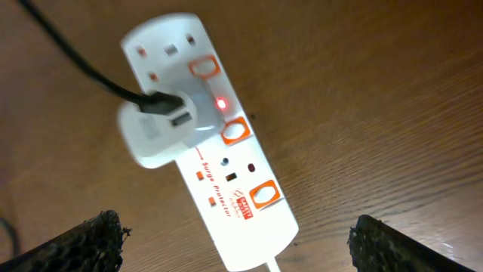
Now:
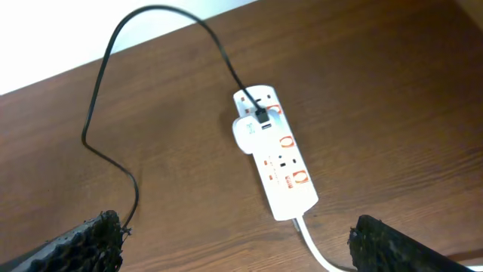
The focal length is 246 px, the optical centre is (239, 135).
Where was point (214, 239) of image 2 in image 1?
out of view
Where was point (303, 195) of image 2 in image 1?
[272, 228]
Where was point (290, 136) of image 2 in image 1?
[240, 117]
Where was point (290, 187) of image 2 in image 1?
[247, 216]
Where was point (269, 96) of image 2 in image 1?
[190, 38]
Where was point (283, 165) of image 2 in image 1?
[231, 177]
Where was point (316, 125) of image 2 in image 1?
[290, 84]
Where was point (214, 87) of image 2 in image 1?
[97, 29]
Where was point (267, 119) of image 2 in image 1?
[180, 103]
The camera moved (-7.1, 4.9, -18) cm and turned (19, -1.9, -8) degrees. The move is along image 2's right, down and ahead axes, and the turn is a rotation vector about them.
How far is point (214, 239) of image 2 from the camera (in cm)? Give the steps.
In image 1: out of view, so can't triangulate
Depth: about 35.2 cm
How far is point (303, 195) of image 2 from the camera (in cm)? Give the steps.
In image 1: (272, 228)
Lens distortion: small
Without the rotation = (272, 228) rotated by (-19, 1.9, 8) degrees = (266, 346)
Parallax in y = 346 - 195 = 151 px
Pixels from centre = 346 - 135 = 211 px
Depth = (focal length * move down - pixels from centre * move ahead) / parallax = (246 * 4.9 - 211 * (-18)) / 151 = (1205.4 - (-3798)) / 151 = 5003.4 / 151 = 33.1 cm
